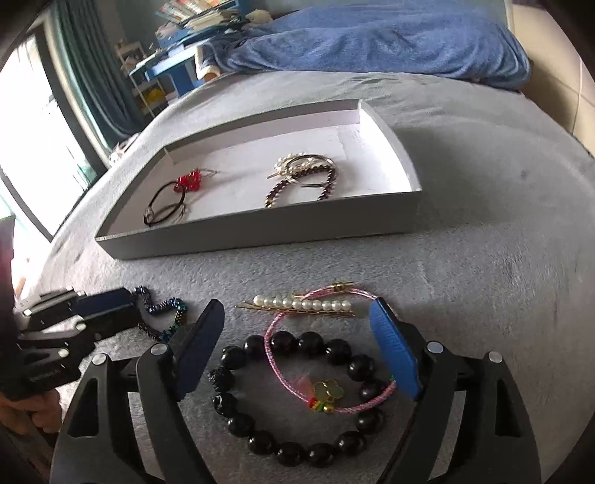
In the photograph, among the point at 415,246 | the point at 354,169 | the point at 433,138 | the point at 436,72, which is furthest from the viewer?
the point at 436,72

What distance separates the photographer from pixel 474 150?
19.9cm

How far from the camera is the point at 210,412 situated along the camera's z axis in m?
0.10

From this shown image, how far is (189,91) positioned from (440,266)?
2093 millimetres

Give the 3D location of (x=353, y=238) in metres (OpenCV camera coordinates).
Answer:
(0.040, -0.004, 0.155)

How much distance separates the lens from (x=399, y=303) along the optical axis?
4.71 inches

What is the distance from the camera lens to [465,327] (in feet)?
0.32

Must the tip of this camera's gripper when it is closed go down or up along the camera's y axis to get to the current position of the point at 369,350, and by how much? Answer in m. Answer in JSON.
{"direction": "down", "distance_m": 0.020}

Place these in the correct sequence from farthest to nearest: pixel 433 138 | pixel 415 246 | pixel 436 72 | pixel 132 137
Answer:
pixel 132 137, pixel 436 72, pixel 433 138, pixel 415 246

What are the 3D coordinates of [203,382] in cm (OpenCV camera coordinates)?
(-5.4, 8.1, 11.0)

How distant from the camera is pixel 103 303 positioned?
11.0cm

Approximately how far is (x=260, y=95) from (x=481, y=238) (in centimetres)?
54.9

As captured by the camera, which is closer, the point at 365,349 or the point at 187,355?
the point at 187,355

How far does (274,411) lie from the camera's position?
0.10 metres

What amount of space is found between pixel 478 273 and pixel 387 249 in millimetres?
68

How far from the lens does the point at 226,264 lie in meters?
0.16

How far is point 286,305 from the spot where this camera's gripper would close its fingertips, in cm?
0.6

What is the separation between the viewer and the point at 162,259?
0.597 feet

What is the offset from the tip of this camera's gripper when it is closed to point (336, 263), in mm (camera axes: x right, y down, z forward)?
(26, -24, 17)

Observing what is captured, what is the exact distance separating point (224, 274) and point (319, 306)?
73 millimetres

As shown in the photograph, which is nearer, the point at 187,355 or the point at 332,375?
the point at 187,355

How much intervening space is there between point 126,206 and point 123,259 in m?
0.07

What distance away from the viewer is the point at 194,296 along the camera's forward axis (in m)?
0.15

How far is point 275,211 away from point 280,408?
0.365ft

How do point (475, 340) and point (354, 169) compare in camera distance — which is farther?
point (354, 169)

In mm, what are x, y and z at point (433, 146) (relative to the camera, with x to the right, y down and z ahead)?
(162, -114, 214)

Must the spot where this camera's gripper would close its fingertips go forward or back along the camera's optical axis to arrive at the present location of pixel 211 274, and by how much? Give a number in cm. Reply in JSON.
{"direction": "forward", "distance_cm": 3.1}
